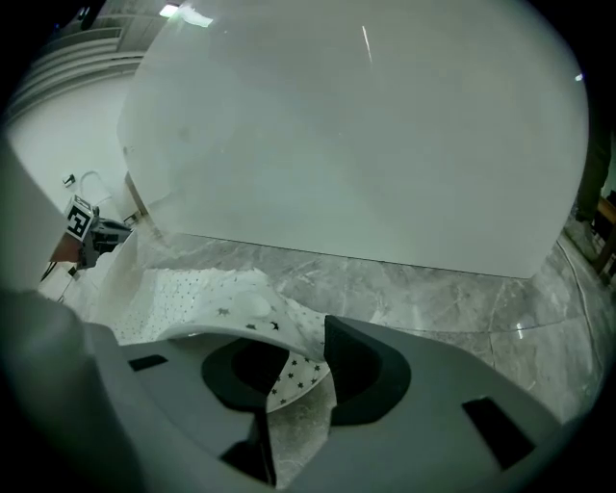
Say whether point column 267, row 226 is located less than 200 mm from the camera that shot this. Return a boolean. false
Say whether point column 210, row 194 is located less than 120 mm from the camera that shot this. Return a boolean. false
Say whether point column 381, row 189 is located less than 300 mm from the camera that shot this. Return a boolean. true
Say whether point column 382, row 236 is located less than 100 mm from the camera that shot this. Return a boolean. false
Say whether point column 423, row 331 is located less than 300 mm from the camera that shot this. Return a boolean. true
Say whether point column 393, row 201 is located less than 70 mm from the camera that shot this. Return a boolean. false
